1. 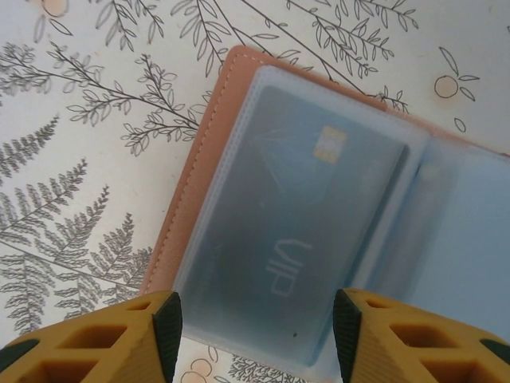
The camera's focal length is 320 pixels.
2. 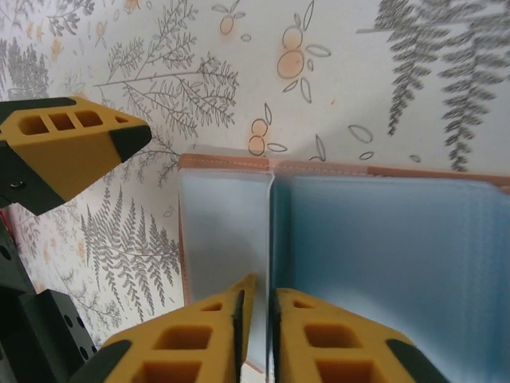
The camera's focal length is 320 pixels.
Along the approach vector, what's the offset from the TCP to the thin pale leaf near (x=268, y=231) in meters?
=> 0.040
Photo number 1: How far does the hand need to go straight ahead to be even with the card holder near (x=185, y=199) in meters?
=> 0.033
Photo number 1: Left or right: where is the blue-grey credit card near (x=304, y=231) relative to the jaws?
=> right
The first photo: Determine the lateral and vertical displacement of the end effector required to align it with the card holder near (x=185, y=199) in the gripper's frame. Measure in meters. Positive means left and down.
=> (+0.026, -0.018)
